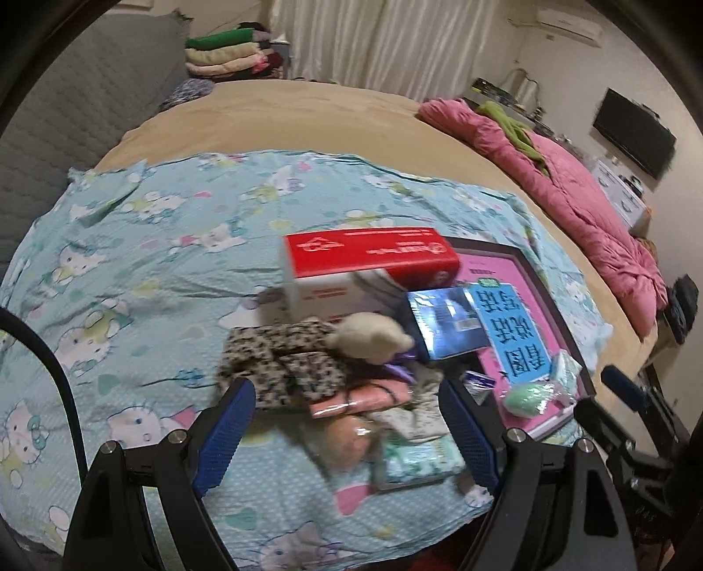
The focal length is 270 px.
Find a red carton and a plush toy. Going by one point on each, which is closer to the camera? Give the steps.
Red carton: at (338, 274), depth ≈ 22.5 cm
Plush toy: at (372, 337), depth ≈ 18.7 cm
Compare the depths: 18.7 < 22.5
Answer: plush toy
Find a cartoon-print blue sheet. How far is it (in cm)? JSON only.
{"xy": [135, 278], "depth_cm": 25.0}
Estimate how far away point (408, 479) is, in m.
0.18
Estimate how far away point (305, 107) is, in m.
0.77
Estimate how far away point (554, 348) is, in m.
0.33
